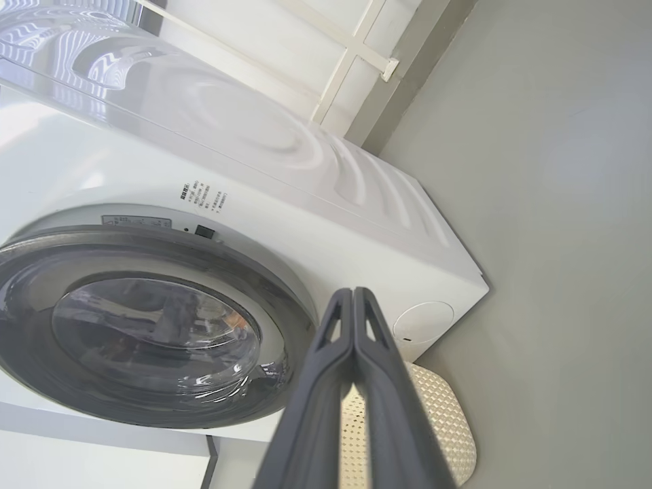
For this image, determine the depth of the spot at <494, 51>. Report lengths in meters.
0.711
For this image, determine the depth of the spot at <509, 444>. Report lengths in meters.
0.406
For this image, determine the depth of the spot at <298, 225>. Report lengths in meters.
0.398
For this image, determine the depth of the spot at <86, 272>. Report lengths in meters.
0.379
